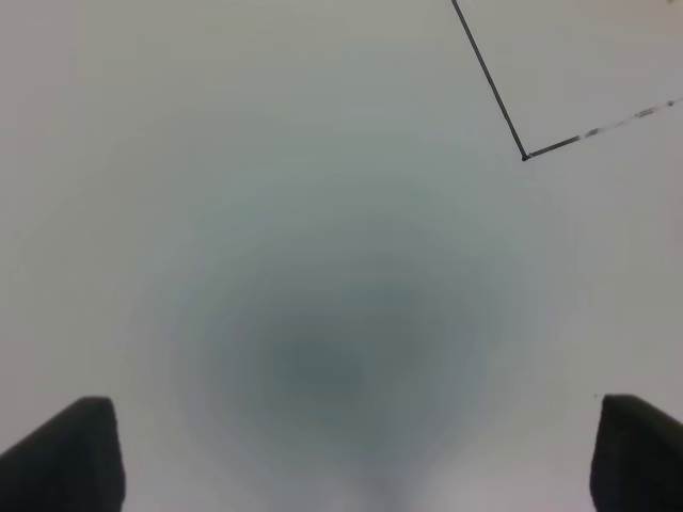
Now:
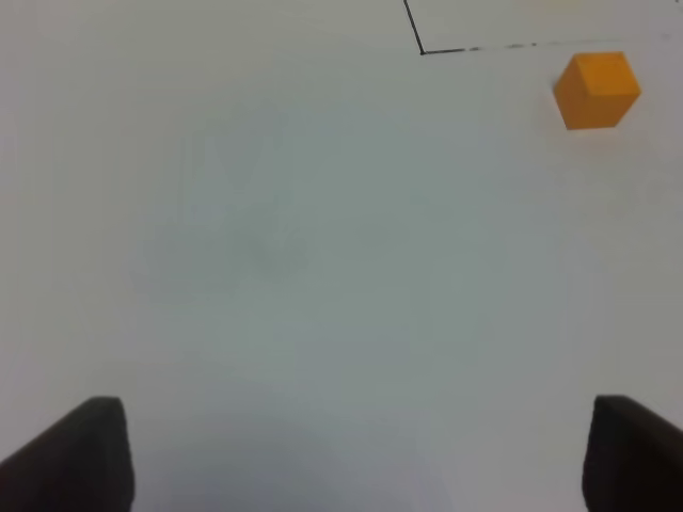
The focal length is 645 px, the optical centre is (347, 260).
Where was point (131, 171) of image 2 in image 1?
[216, 425]
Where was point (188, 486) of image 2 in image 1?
out of view
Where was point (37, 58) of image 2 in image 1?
[77, 291]
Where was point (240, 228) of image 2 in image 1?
[350, 480]
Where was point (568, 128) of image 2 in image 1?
out of view
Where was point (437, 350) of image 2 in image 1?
out of view
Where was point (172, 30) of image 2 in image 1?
[212, 211]
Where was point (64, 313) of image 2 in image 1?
out of view
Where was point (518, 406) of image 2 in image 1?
out of view
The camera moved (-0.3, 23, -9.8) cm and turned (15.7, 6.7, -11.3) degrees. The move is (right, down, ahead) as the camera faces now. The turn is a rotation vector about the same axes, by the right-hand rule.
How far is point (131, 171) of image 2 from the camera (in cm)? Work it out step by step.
In image 1: (216, 425)
Lens distortion: small
Without the rotation = (216, 425) rotated by (-15.7, -6.7, 11.3) degrees = (61, 599)
Disparity in y = 599 - 171 = 428 px
Pixels from centre = 599 - 260 = 339 px
Depth = (focal length * move down - pixels from centre * move ahead) / disparity = (645 * 23 - 339 * (-9.8)) / 428 = (14835 - (-3322.2)) / 428 = 18157.2 / 428 = 42.4 cm
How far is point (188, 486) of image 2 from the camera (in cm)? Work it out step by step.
In image 1: out of view, so can't triangulate
Estimated depth: about 33.3 cm
